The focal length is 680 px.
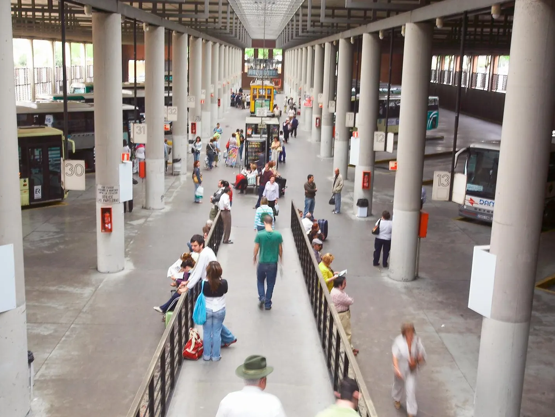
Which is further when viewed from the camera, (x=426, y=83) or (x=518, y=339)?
(x=426, y=83)

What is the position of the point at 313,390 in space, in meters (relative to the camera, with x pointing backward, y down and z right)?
(-8.56, 2.30, 0.45)

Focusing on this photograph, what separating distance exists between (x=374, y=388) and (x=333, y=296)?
5.03 ft

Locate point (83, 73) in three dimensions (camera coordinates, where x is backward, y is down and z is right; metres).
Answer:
(-62.16, -12.36, -17.80)

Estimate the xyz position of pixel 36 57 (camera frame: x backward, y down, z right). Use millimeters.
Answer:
(-63577, -14145, -22684)

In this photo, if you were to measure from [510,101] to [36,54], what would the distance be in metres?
61.5

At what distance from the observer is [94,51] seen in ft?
49.2

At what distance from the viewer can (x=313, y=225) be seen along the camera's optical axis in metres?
14.9

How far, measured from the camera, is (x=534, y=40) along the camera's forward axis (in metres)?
8.50

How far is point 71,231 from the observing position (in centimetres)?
1885

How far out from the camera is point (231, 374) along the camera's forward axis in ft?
29.3

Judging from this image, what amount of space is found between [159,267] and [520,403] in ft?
29.1

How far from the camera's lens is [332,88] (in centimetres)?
3286

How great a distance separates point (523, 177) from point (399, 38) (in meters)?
27.8

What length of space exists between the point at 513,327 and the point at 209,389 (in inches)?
160

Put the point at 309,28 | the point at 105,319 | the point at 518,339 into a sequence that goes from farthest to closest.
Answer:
1. the point at 309,28
2. the point at 105,319
3. the point at 518,339

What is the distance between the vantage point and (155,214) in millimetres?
21185

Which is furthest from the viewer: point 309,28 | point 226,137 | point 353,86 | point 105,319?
point 353,86

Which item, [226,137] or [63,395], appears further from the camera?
[226,137]

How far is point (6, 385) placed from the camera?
8.78 meters

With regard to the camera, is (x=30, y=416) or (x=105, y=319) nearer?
(x=30, y=416)

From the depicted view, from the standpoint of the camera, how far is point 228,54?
6092 centimetres

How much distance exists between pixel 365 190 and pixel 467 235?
347cm
